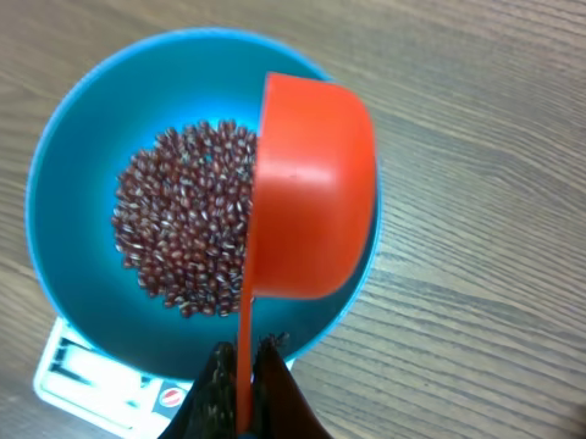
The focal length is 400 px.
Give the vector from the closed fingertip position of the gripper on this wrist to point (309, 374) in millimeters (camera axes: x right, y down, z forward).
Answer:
(20, 71, 176)

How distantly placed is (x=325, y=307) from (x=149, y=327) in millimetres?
93

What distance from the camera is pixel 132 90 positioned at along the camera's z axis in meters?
0.203

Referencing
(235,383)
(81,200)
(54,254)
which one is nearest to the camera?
(235,383)

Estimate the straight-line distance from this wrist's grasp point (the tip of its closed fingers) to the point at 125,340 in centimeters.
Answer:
11.5

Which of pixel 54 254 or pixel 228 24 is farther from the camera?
pixel 228 24

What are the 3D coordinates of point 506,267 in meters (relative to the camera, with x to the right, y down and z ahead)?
(0.146, 0.033, 0.287)

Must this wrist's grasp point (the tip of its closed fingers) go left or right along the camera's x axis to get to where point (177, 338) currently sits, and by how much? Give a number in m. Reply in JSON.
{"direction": "left", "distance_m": 0.051}

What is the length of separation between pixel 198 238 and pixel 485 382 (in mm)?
213

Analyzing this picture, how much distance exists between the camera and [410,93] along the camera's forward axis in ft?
0.985

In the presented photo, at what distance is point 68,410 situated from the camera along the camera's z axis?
0.800ft

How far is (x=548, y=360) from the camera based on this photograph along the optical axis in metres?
0.281

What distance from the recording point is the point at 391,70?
0.990 ft

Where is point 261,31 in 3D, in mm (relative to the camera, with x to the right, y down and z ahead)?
(-24, -144, 301)

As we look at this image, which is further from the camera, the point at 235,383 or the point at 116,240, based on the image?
the point at 116,240

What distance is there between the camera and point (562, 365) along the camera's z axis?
28.1 centimetres

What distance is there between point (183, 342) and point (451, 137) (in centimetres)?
23.1

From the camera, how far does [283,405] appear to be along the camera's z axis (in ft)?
0.206

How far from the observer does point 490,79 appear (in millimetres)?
305

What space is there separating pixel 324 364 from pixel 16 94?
304 millimetres

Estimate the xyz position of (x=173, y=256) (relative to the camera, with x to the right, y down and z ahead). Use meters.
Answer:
(-0.068, 0.021, 0.222)

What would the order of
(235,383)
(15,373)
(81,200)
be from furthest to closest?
1. (15,373)
2. (81,200)
3. (235,383)

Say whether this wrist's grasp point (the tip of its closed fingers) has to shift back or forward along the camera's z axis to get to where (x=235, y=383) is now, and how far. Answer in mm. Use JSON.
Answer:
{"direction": "back", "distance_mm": 24}

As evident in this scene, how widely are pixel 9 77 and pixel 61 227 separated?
181 millimetres

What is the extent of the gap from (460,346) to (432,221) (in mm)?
87

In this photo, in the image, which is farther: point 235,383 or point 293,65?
point 293,65

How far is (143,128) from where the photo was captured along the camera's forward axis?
0.226 m
